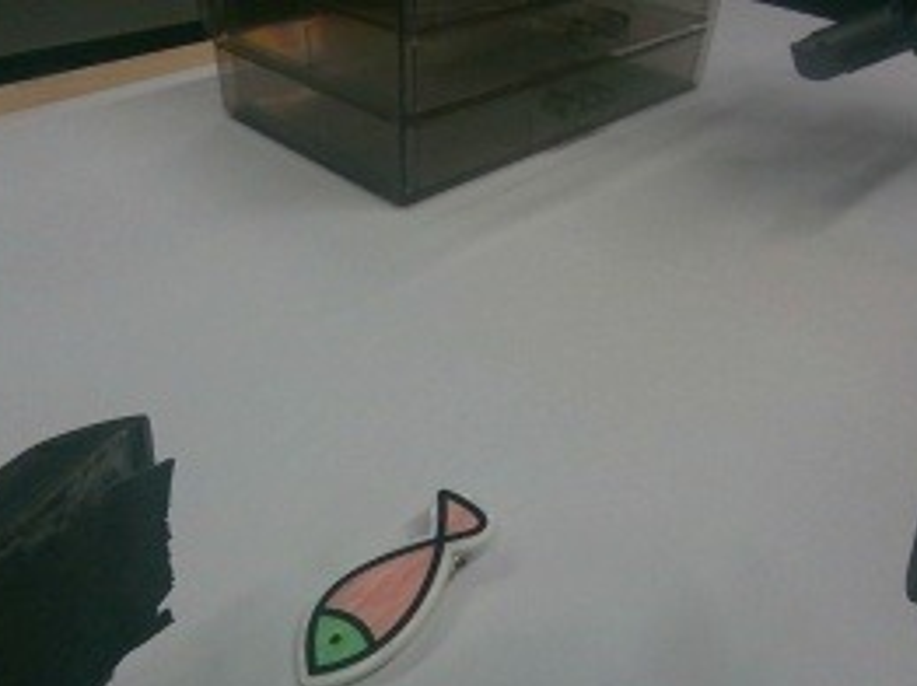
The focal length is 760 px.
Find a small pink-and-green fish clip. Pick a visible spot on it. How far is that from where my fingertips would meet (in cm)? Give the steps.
Where the fingertips would meet: at (530, 471), depth ≈ 11.4 cm
Small pink-and-green fish clip: at (365, 621), depth ≈ 16.7 cm
Ahead = object depth - fingertip depth = 16.7 - 11.4 = 5.3 cm
Right of the fingertips ≈ -3.2 cm
Down from the fingertips ≈ 3.7 cm
Straight-line distance = sqrt(ahead^2 + right^2 + down^2) = sqrt(5.3^2 + (-3.2)^2 + 3.7^2) = 7.2 cm
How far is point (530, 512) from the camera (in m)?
0.200
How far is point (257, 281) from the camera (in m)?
0.273
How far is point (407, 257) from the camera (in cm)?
29.0
